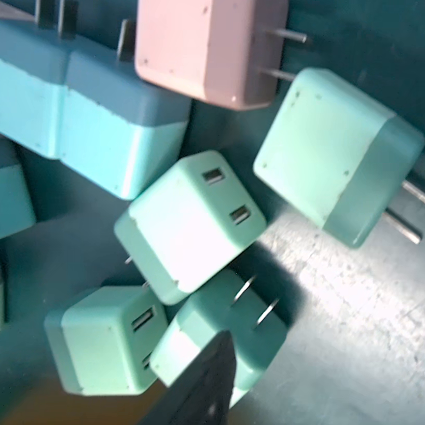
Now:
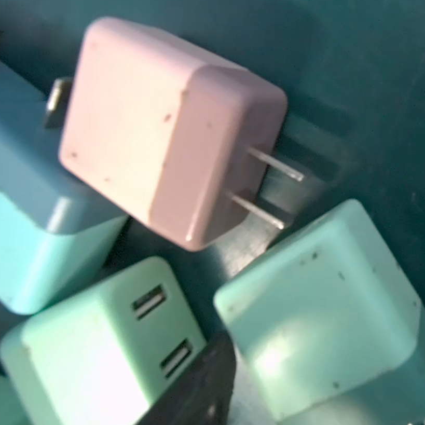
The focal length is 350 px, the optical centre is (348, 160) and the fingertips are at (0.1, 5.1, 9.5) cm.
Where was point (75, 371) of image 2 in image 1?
[171, 228]
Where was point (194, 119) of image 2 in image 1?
[223, 4]
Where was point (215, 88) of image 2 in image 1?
out of view
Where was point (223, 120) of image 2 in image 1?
out of view
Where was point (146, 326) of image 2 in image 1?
[215, 190]
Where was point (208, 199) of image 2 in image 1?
[242, 62]
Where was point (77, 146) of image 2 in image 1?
[146, 54]
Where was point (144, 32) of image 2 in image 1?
out of view
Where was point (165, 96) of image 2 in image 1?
out of view
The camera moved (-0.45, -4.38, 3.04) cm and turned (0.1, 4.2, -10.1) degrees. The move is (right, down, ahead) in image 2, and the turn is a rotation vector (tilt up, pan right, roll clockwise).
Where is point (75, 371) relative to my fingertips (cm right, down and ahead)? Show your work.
Match in image 1: (171, 228)
Lens distortion: small
Without the rotation = (171, 228) rotated by (-0.1, -4.2, 10.1) degrees = (128, 196)
Parallax in y = 196 - 371 = -175 px
Pixels from centre = 196 - 160 = 36 px
Depth = (focal length · move down - pixels from centre · move ahead) / parallax = (350 · (-4.38) - 36 · 3.04) / (-175) = (-1533 - 109.44) / (-175) = -1642.44 / (-175) = 9.4 cm
Right of the camera ≈ -7.3 cm
Down from the camera ≈ 5.3 cm
From the fingertips = (right, down, depth) - fingertips = (-7.3, 5.3, 9.4) - (0.1, 5.1, 9.5) = (-7.4, 0.2, -0.1) cm
Is that point where the fingertips would close? no
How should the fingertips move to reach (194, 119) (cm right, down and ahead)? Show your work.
Match in image 1: (223, 4)
Lens distortion: small, but non-square pixels can throw off triangulation
Depth ≈ 7.8 cm
Right of the camera = (x - centre x) · depth / focal length = (194 - 348) · 7.8 / 350 = -3.4 cm
Down from the camera = (y - centre y) · depth / focal length = (119 - 160) · 7.8 / 350 = -0.9 cm
From the fingertips = (right, down, depth) - fingertips = (-3.4, -0.9, 7.8) - (0.1, 5.1, 9.5) = (-3.5, -6.0, -1.7) cm
Is that point where the fingertips would close? no
